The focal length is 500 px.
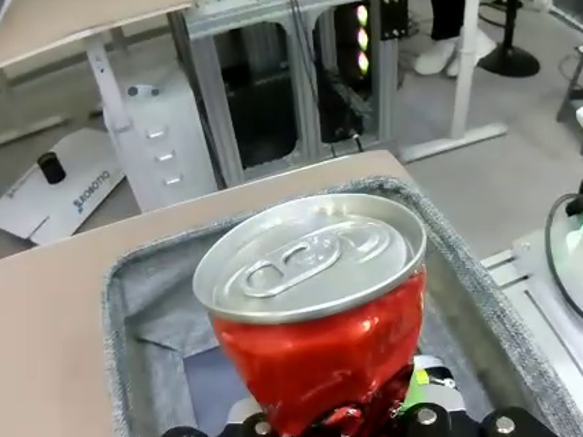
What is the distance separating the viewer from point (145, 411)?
0.286 m

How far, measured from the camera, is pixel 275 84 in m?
1.504

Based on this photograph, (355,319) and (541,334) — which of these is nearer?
(355,319)

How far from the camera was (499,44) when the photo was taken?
228.4 cm

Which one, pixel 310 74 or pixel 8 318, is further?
pixel 310 74

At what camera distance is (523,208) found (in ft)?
5.168

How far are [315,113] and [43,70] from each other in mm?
1846

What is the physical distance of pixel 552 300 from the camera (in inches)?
20.19

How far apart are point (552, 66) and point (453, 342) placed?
2.417m

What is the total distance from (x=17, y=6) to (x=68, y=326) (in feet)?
4.398

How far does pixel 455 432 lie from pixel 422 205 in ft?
0.776

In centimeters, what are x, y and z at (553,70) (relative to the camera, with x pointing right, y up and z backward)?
(132.1, 74.3, -219.6)

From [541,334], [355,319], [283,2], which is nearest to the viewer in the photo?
[355,319]

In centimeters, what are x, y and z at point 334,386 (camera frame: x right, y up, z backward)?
(0.9, -3.2, -9.2)

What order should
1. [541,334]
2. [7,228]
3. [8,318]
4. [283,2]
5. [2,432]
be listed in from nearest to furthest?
[2,432] < [8,318] < [541,334] < [283,2] < [7,228]

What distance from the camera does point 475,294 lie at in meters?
0.284

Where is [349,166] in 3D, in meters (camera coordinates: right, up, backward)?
(0.058, 0.051, -0.490)

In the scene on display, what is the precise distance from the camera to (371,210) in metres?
0.118

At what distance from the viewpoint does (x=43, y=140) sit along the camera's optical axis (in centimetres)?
201.8

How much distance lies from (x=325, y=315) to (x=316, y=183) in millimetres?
387

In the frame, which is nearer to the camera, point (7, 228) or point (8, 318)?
point (8, 318)

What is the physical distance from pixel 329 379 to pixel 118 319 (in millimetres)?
245

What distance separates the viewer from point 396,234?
0.108 meters
